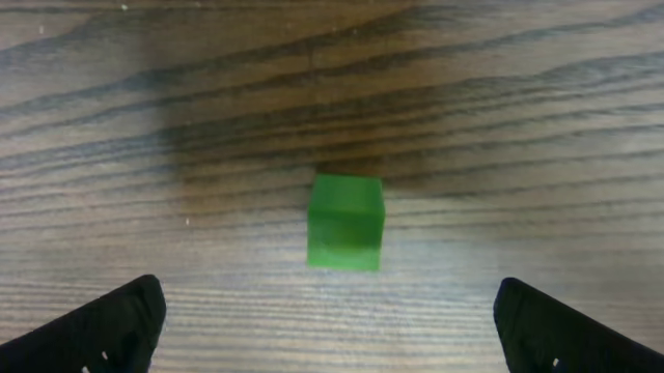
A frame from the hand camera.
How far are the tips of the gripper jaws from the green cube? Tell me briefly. The gap is 1.2 in.
